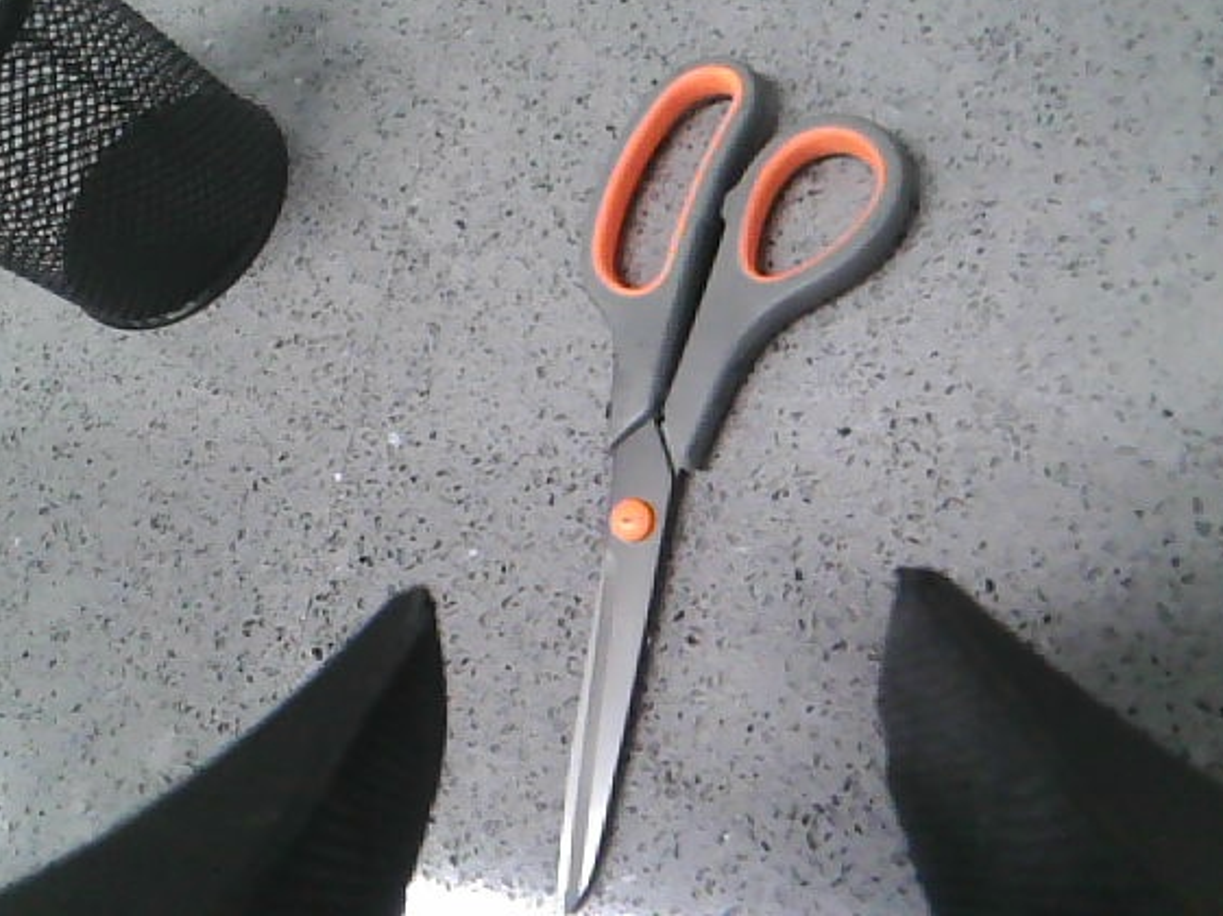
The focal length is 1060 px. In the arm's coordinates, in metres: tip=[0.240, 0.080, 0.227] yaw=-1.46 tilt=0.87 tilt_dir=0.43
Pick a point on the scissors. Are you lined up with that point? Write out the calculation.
Scissors: at (692, 328)
Where the gripper would land if lowered vertically: (876, 756)
Offset right in the picture ≈ -0.031 m
Offset up in the picture ≈ 0.098 m
Picture right, in the arm's axes = (cos(yaw), sin(yaw)) = (cos(-1.46), sin(-1.46)) = (0.111, -0.994)
Picture up, in the arm's axes = (-sin(yaw), cos(yaw)) = (0.994, 0.111)
Move = offset right × picture right + offset up × picture up = -0.031 × (0.111, -0.994) + 0.098 × (0.994, 0.111) = (0.094, 0.042) m
New position = tip + move = (0.240, 0.080) + (0.094, 0.042) = (0.334, 0.122) m
Distance to move = √(0.094² + 0.042²) = 0.103 m
Lined up (within 0.02 m)? 0.103 ≥ 0.02, so no
